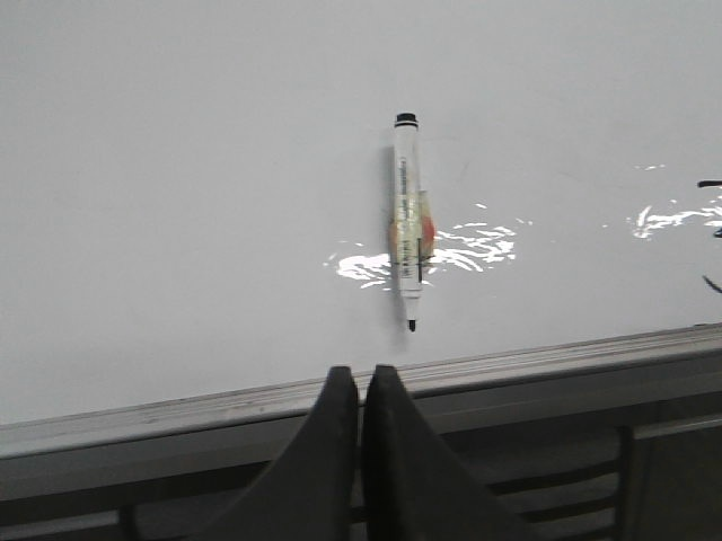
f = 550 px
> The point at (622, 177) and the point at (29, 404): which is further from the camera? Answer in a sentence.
The point at (622, 177) is more distant.
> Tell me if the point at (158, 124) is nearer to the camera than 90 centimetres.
yes
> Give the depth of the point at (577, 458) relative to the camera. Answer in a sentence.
The camera is 45.3 centimetres from the point at (577, 458).
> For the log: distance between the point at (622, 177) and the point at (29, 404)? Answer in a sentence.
That's roughly 40.6 centimetres.
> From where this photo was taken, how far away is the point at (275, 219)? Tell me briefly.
Somewhere near 36.2 centimetres.
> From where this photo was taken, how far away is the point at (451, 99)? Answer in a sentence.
I'd estimate 38.1 centimetres.
